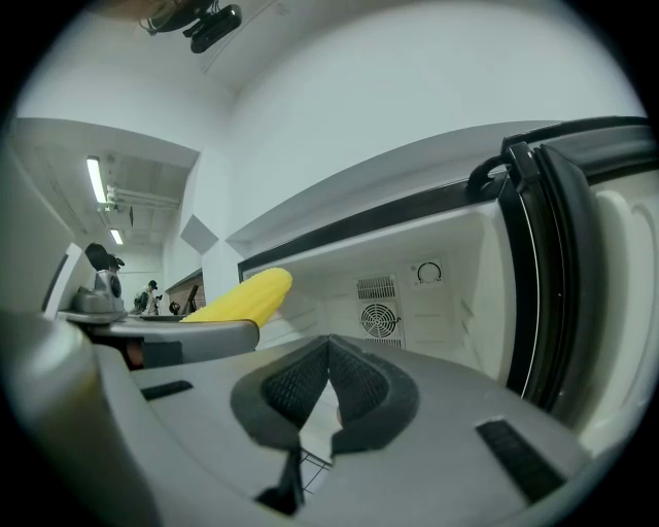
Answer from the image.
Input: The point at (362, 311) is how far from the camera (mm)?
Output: 353
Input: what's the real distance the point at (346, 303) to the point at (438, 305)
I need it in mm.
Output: 208
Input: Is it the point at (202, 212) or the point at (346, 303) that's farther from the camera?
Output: point at (202, 212)
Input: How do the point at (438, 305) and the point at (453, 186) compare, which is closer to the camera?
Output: point at (453, 186)
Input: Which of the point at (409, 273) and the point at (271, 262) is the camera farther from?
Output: point at (409, 273)
